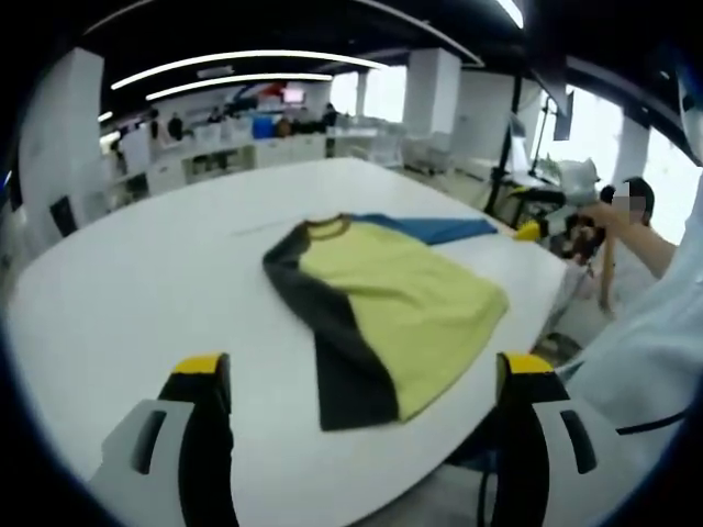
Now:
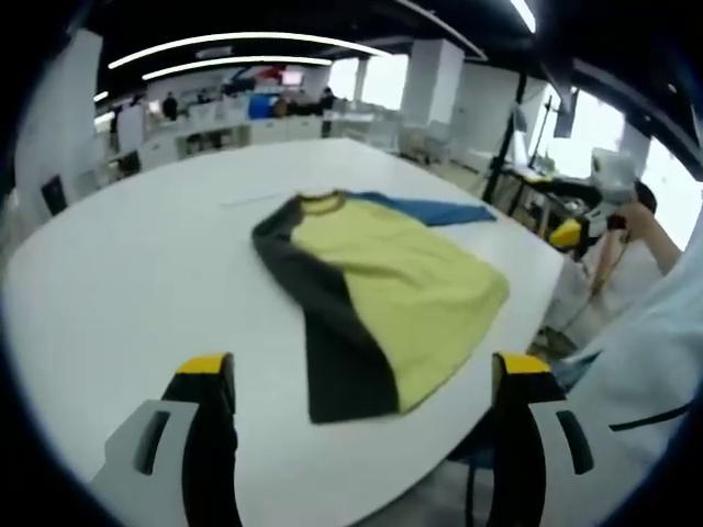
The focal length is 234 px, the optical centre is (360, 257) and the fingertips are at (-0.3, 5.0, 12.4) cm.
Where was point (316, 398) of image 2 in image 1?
[325, 409]
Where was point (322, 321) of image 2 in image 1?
[329, 342]
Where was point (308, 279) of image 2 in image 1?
[315, 304]
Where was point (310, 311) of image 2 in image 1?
[318, 333]
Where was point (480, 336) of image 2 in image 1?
[479, 349]
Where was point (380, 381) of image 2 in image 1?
[382, 394]
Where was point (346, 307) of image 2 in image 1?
[351, 329]
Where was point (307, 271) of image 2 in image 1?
[314, 297]
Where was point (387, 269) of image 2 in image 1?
[389, 290]
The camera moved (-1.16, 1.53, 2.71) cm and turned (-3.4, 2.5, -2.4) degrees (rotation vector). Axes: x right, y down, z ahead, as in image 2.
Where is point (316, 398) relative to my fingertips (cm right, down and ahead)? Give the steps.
Same point in image 1: (325, 409)
Lens distortion: too large to triangulate
Estimated depth: about 19.4 cm
Right of the camera: about -4.3 cm
Down from the camera: about 13.7 cm
From the fingertips = (right, down, depth) - fingertips = (-4.3, 13.7, 19.4) - (-0.3, 5.0, 12.4) = (-4.0, 8.7, 7.0) cm
Between the fingers? no
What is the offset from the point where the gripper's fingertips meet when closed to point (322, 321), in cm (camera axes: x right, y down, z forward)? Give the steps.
Same point in image 1: (329, 342)
Lens distortion: small
Corrected for the turn = (329, 342) rotated by (3.4, -2.5, 2.4) degrees = (316, 326)
Disparity in x = 316 - 322 = -6 px, too small to triangulate
Estimated depth: about 25.6 cm
Right of the camera: about -4.3 cm
Down from the camera: about 7.3 cm
From the fingertips = (right, down, depth) - fingertips = (-4.3, 7.3, 25.6) - (-0.3, 5.0, 12.4) = (-4.0, 2.3, 13.2) cm
Between the fingers? no
